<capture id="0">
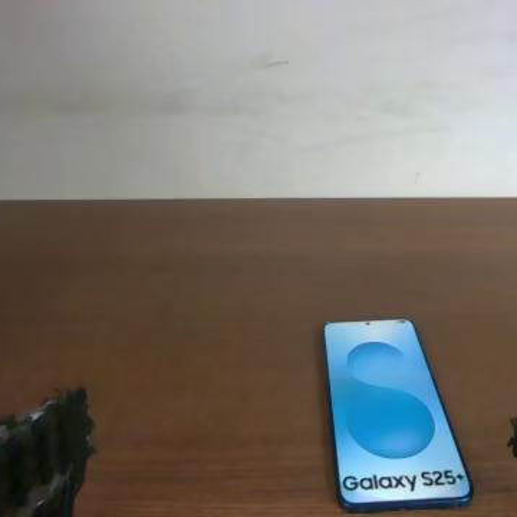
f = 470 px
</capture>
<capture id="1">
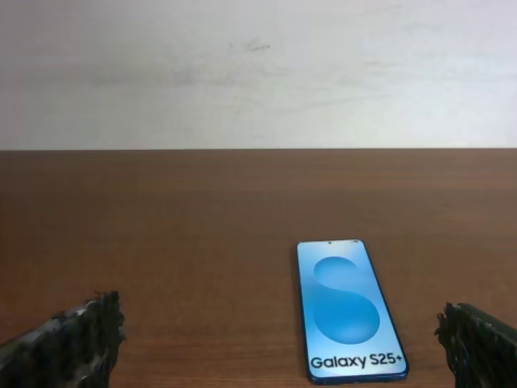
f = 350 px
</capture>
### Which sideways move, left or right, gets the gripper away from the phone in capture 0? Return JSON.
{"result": "left"}

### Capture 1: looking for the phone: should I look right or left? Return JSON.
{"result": "right"}

